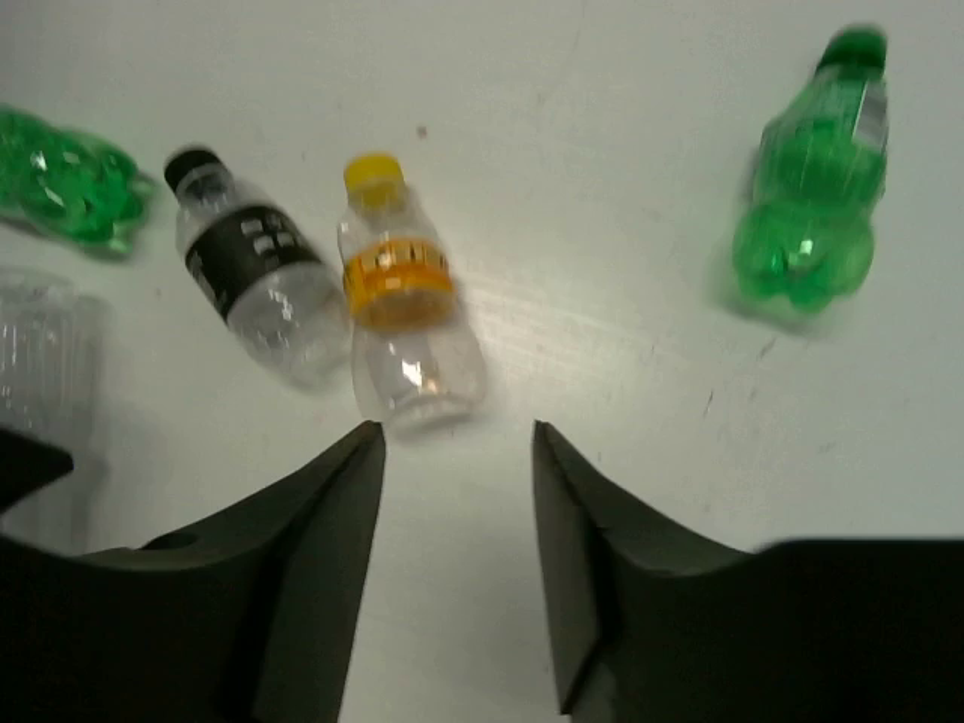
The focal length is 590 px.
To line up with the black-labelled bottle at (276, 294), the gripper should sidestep left.
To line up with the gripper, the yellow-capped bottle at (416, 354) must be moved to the right in this image.
